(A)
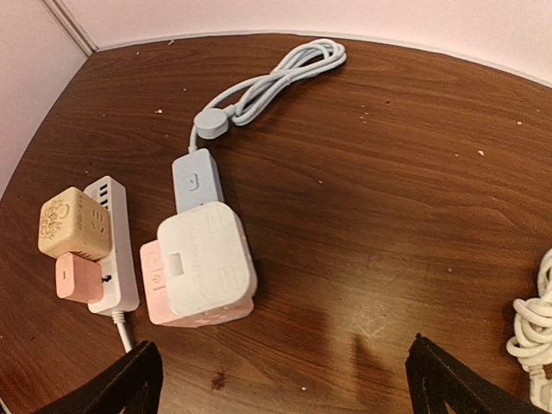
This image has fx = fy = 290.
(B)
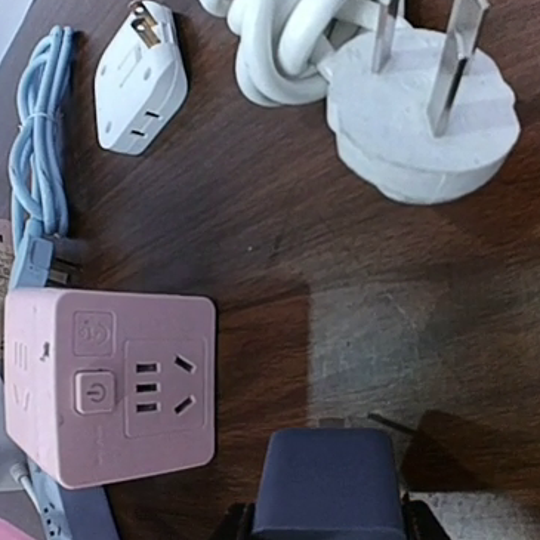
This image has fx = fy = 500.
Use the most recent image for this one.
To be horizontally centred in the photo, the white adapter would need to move right.
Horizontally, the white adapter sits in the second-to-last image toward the left.
